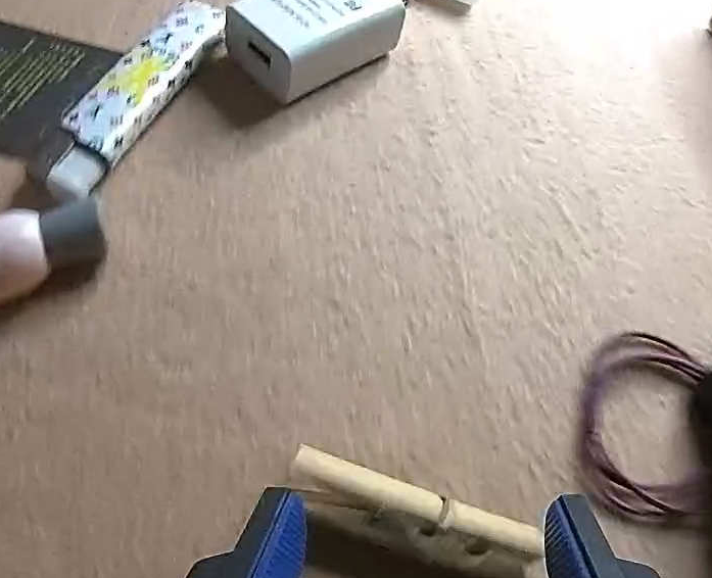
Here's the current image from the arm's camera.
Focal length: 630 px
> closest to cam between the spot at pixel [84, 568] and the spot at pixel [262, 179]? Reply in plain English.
Depth-wise, of the spot at pixel [84, 568] and the spot at pixel [262, 179], the nearer is the spot at pixel [84, 568].
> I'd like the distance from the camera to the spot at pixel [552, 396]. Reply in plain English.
From the viewpoint of this photo, the spot at pixel [552, 396] is 0.156 m away.
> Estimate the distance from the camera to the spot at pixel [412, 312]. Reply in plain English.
The distance from the camera to the spot at pixel [412, 312] is 0.161 m.
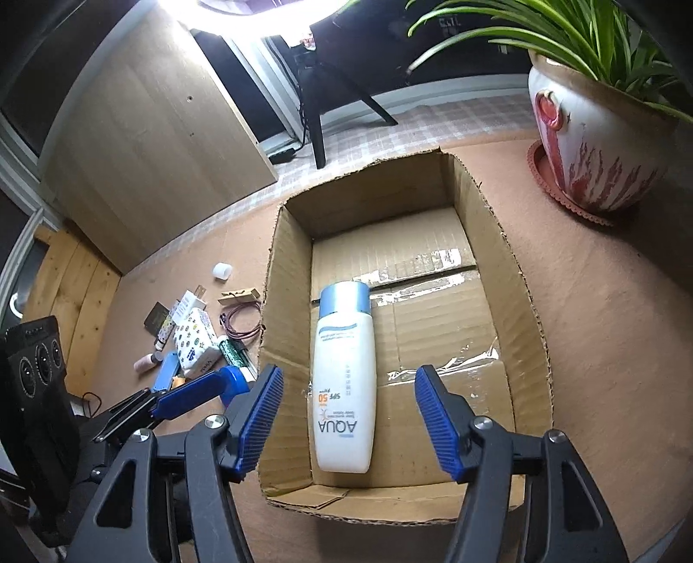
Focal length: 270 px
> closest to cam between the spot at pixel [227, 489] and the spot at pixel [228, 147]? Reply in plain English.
Depth-wise, of the spot at pixel [227, 489] and the spot at pixel [228, 147], the nearer is the spot at pixel [227, 489].
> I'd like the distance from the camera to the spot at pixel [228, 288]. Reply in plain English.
From the viewpoint of this photo, the spot at pixel [228, 288] is 0.318 m away.
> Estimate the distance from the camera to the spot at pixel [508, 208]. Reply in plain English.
The distance from the camera to the spot at pixel [508, 208] is 0.218 m.
